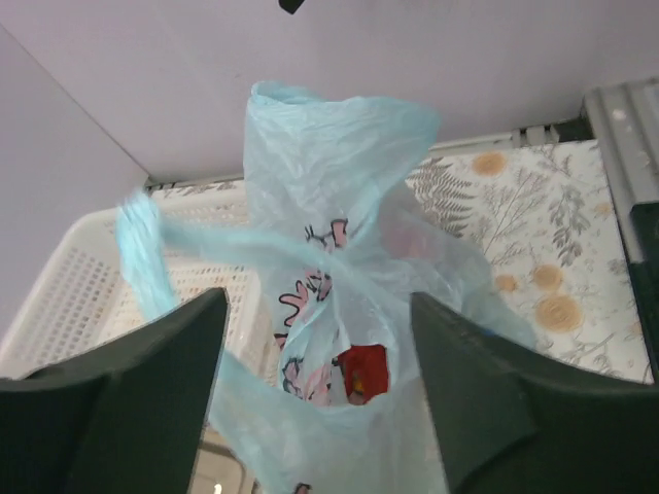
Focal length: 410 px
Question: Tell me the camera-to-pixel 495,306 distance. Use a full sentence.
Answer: Looking through the camera, pixel 495,306 is about 40.5 cm away.

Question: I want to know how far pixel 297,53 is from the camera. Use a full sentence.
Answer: Pixel 297,53 has a depth from the camera of 52.7 cm.

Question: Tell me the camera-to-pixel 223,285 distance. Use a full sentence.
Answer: Along the camera's viewing axis, pixel 223,285 is 55.5 cm out.

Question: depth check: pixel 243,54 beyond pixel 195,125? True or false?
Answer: false

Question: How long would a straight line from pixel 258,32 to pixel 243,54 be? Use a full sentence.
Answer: The real-world distance between pixel 258,32 and pixel 243,54 is approximately 4.1 cm.

